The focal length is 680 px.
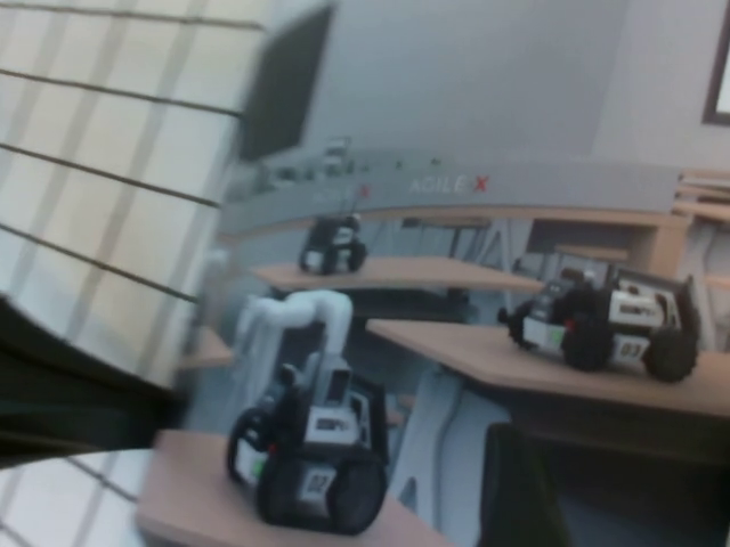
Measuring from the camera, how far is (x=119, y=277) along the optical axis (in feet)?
0.984

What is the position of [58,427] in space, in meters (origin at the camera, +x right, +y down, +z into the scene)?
(-0.102, 0.050, 0.238)

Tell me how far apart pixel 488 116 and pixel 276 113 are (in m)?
0.091

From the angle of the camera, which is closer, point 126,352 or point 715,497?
point 715,497

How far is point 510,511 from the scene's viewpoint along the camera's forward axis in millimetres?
85

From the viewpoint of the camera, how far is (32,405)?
0.228 metres

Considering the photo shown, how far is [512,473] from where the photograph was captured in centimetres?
9.4

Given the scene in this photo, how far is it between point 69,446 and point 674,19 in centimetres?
25.0

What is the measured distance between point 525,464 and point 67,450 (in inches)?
7.85

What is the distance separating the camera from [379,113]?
0.262m

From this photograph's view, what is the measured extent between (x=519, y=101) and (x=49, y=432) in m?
0.197

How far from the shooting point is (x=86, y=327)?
300 millimetres

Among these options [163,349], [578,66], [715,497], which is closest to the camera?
[715,497]

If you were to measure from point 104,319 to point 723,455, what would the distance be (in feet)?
0.779

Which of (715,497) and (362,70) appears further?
(362,70)

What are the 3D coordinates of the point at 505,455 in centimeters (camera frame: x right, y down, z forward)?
(2.2, 2.5, 10.0)

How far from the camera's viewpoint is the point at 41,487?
289 mm

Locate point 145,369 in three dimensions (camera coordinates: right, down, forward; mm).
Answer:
(-86, 36, 281)

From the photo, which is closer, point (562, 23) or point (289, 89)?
point (562, 23)

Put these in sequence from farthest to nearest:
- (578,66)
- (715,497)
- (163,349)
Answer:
(163,349) → (578,66) → (715,497)

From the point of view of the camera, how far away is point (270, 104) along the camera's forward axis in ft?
0.942

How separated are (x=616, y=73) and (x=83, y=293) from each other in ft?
0.762

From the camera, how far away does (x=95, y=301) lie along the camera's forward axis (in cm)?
30.2
